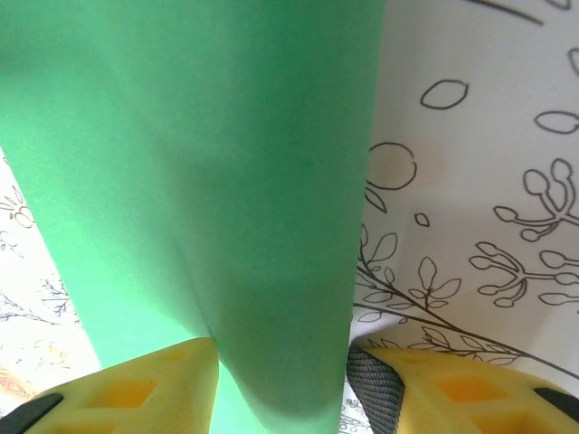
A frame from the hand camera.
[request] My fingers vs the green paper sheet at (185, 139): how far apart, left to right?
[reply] Left 2.0 centimeters
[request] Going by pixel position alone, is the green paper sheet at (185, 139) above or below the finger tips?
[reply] Above
